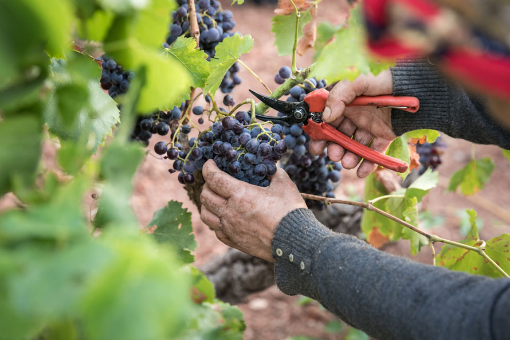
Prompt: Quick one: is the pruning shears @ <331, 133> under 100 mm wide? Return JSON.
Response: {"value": true}

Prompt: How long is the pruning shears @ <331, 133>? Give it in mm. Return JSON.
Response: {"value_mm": 207}

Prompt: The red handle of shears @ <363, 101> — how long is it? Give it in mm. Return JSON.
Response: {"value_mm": 136}

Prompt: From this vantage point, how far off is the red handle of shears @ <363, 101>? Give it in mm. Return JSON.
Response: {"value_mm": 803}

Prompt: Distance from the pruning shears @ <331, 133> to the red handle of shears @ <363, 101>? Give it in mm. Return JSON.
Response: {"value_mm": 54}

